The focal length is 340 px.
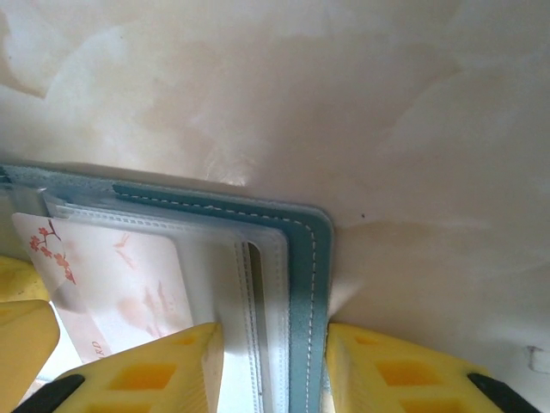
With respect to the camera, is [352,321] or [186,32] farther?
[352,321]

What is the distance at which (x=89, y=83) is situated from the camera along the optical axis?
0.260 ft

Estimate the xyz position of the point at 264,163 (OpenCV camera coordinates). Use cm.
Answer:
(-0.2, -1.0, 7.3)

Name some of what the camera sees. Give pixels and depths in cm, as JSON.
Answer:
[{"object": "sleeve", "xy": [120, 284], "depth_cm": 10.3}]

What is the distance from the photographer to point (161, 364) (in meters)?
0.069

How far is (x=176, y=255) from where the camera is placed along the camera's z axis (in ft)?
0.293

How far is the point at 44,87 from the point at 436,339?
11.5 centimetres

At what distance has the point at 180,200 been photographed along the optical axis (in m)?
0.084

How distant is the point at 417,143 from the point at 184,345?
65 mm

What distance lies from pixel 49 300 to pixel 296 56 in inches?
4.75

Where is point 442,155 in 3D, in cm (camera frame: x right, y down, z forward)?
(3.0, -1.0, 6.0)

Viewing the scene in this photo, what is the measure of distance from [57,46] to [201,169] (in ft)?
0.143

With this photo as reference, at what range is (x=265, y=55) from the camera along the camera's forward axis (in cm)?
6.3

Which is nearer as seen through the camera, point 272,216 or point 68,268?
point 272,216

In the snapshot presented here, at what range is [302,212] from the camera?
0.075m

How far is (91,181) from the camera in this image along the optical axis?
0.304 ft

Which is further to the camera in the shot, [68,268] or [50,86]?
[68,268]

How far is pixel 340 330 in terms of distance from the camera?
83mm
